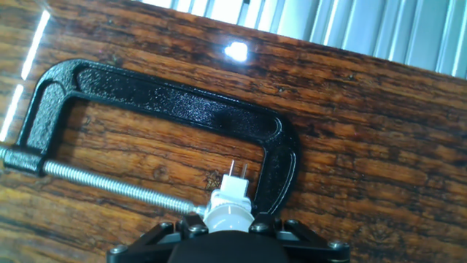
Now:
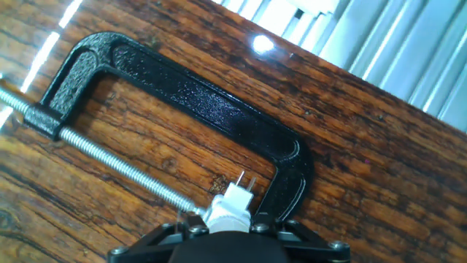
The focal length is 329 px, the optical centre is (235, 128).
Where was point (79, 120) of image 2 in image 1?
[60, 152]
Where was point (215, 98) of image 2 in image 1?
[188, 97]
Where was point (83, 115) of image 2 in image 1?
[63, 145]
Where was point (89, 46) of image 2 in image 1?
[52, 78]
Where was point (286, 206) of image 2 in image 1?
[282, 184]
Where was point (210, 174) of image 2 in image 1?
[203, 172]
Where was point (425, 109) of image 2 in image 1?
[390, 58]
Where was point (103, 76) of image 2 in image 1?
[73, 103]
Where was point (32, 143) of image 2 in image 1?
[19, 186]
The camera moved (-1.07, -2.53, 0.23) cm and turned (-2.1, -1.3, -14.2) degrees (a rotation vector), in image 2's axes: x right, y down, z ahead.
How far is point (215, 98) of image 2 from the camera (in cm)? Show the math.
Same point in image 1: (188, 97)
Lens distortion: small
Without the rotation = (188, 97) rotated by (2.1, 1.3, 14.2) degrees = (206, 75)
Disparity in y = 75 - 98 = -23 px
Pixels from centre = 75 - 128 = -53 px
Depth = (focal length * move down - pixels from centre * move ahead) / disparity = (329 * (-2.53) - (-53) * 0.23) / (-23) = (-832.37 - (-12.19)) / (-23) = -820.18 / (-23) = 35.7 cm
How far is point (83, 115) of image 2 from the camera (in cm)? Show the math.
Same point in image 1: (63, 145)
Lens distortion: small
Without the rotation = (63, 145) rotated by (2.1, 1.3, 14.2) degrees = (75, 92)
Disparity in y = 92 - 115 = -23 px
Pixels from centre = 92 - 128 = -36 px
Depth = (focal length * move down - pixels from centre * move ahead) / disparity = (329 * (-2.53) - (-36) * 0.23) / (-23) = (-832.37 - (-8.28)) / (-23) = -824.09 / (-23) = 35.8 cm
